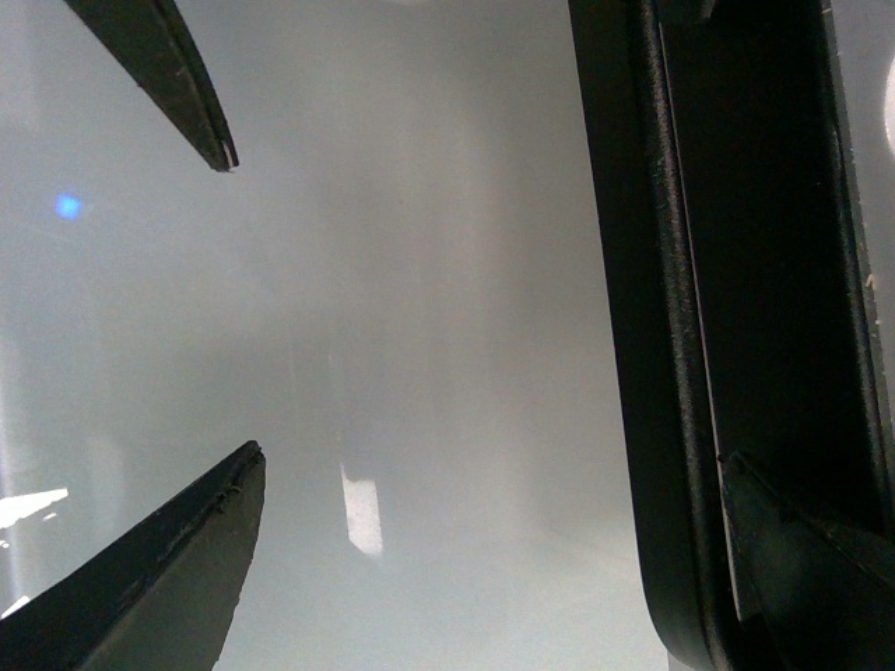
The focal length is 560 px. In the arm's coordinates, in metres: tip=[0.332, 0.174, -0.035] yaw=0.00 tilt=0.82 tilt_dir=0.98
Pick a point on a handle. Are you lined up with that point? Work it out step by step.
Handle: at (659, 351)
Where the gripper would land, going straight down: (283, 434)
Offset right in the picture ≈ 0.011 m
Offset up in the picture ≈ 0.019 m
Picture right, in the arm's axes = (cos(yaw), sin(yaw)) = (cos(0.00), sin(0.00)) = (1.000, 0.000)
Picture up, in the arm's axes = (-sin(yaw), cos(yaw)) = (0.000, 1.000)
Move = offset right × picture right + offset up × picture up = 0.011 × (1.000, 0.000) + 0.019 × (0.000, 1.000) = (0.011, 0.019) m
New position = tip + move = (0.332, 0.174) + (0.011, 0.019) = (0.343, 0.193) m
Length of the move = √(0.011² + 0.019²) = 0.022 m
Lined up (within 0.02 m)? 0.022 ≥ 0.02, so no
